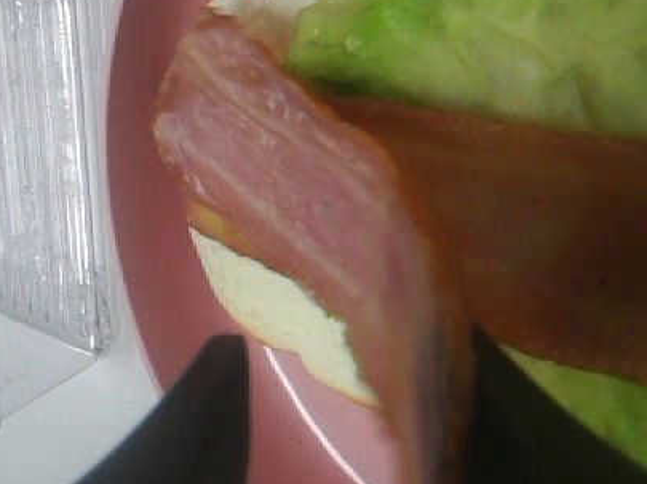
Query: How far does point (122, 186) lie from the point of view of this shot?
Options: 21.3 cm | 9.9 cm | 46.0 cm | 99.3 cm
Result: 21.3 cm
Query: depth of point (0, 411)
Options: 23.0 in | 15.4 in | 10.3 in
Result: 10.3 in
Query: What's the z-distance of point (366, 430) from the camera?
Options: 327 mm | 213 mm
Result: 213 mm
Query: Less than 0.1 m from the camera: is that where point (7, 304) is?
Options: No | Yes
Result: No
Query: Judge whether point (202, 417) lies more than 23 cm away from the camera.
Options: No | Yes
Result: No
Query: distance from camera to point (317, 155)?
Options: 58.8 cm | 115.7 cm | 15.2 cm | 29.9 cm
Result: 15.2 cm
